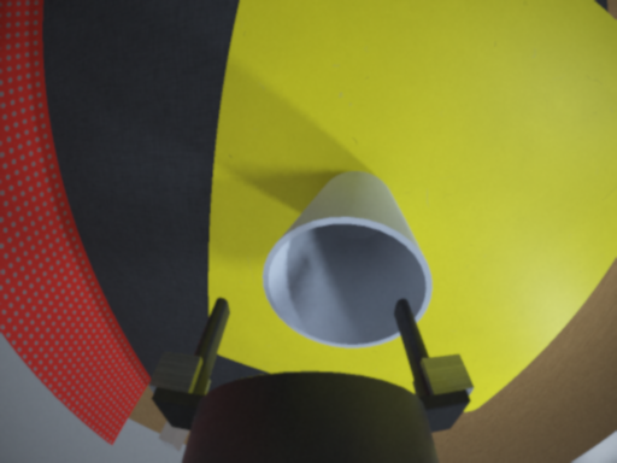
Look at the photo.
Q1. What's the range from the camera to the cup at (x=347, y=265)?
[A] 0.439 meters
[B] 0.214 meters
A1. [B]

Q2. Please report the distance between the lens and the spot at pixel (x=43, y=345).
[A] 0.356 meters
[B] 0.164 meters
A2. [A]

Q3. Tell me the distance from the camera to the spot at pixel (x=409, y=17).
[A] 0.070 meters
[B] 0.152 meters
[C] 0.103 meters
A3. [B]

